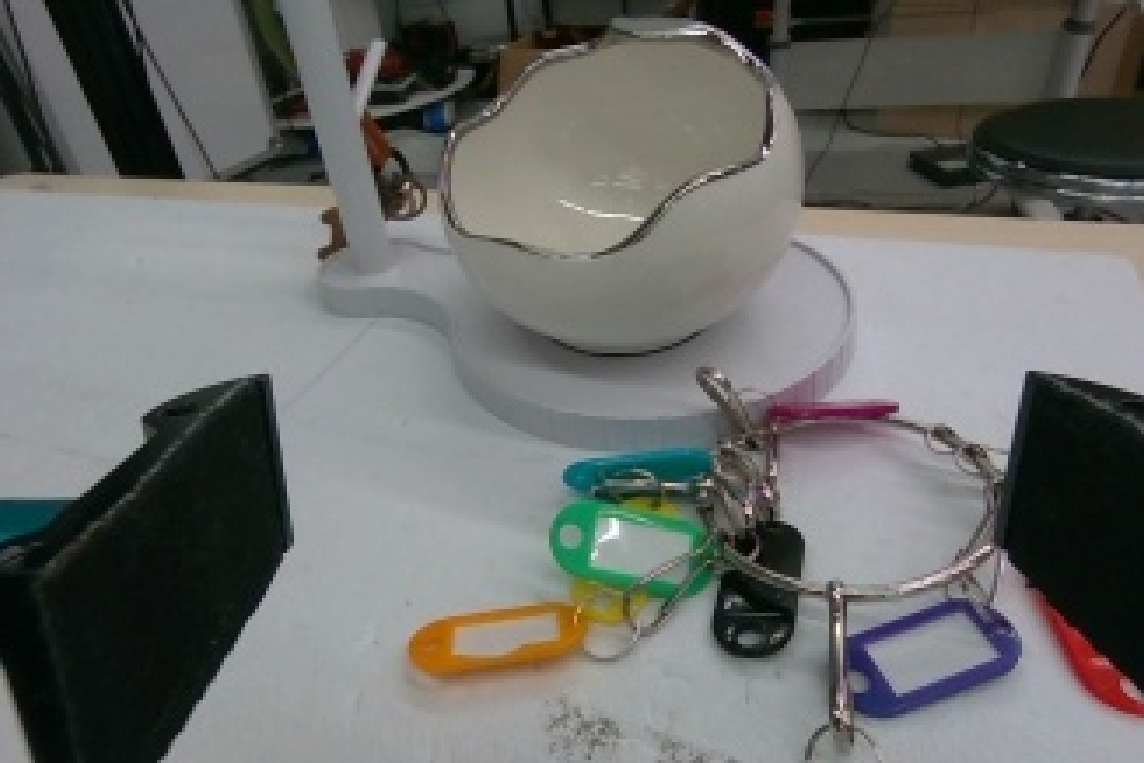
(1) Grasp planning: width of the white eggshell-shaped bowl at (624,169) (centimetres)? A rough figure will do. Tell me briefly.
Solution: The white eggshell-shaped bowl at (624,169) has a width of 12cm.
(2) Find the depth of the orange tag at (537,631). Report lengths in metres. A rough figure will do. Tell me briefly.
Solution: Relative to the camera, the orange tag at (537,631) sits at a depth of 0.21m.
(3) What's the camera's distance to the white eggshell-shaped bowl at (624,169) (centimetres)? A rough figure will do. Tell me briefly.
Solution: From the viewpoint of this photo, the white eggshell-shaped bowl at (624,169) is 33cm away.
